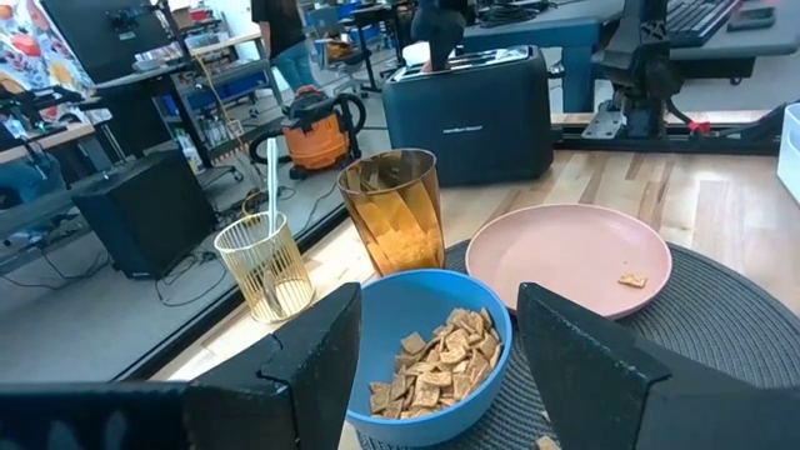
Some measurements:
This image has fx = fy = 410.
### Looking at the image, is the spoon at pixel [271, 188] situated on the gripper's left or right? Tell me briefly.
Pretty sure it's left.

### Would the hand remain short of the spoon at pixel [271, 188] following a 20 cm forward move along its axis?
yes

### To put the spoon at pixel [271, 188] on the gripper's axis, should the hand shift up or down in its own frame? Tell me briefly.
It's down in the gripper's frame.

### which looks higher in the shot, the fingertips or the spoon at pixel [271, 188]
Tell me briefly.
In the shot, the spoon at pixel [271, 188] appears higher than the fingertips.

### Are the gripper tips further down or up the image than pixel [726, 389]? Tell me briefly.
In the image, the gripper tips appear further up.

